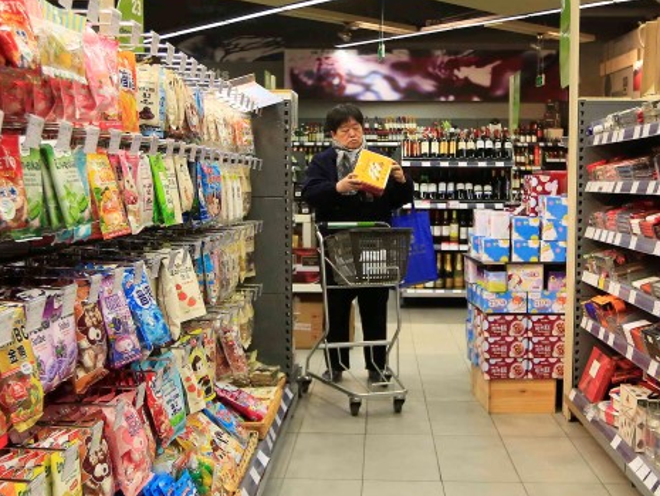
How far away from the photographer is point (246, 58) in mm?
12660

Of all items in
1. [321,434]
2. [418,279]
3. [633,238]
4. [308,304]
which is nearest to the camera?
[633,238]

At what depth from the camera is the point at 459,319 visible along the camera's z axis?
26.5 ft

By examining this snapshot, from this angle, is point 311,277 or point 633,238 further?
point 311,277

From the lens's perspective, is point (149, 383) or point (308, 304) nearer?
point (149, 383)

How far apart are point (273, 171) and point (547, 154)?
6.14 m

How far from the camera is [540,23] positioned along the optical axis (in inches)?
455

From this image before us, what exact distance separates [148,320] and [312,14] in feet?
32.6

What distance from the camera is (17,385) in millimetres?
1460

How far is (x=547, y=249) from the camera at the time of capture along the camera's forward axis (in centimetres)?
451

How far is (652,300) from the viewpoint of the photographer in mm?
3287

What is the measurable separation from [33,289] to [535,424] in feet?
11.2

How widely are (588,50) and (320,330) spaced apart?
347 inches

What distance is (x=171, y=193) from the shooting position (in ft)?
8.17

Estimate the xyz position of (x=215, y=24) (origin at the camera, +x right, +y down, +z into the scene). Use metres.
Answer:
(-1.75, -3.38, 11.49)

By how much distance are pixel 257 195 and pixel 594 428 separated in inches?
87.6

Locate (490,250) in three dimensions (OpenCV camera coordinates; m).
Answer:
(0.96, 0.02, 4.48)

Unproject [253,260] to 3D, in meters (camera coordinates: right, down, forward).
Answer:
(-0.45, 0.08, 4.36)

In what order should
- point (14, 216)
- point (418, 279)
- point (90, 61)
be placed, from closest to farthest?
point (14, 216), point (90, 61), point (418, 279)

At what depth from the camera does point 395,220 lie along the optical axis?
24.6 feet

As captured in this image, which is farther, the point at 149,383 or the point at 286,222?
the point at 286,222

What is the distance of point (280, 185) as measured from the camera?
434 centimetres

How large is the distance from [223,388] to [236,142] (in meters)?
1.21
